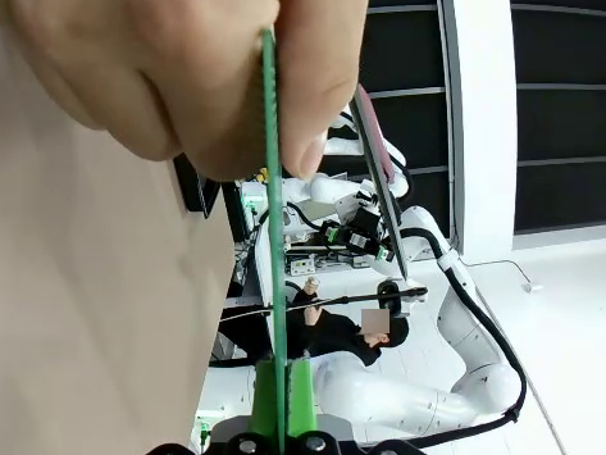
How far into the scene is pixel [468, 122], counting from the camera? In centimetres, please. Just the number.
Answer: 442.5
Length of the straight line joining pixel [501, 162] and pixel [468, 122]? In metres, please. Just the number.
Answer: 0.592
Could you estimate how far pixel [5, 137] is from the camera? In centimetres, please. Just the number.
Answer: 26.3
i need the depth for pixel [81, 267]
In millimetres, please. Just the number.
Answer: 353
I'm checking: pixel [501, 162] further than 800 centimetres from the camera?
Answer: no
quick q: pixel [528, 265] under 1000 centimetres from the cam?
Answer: yes
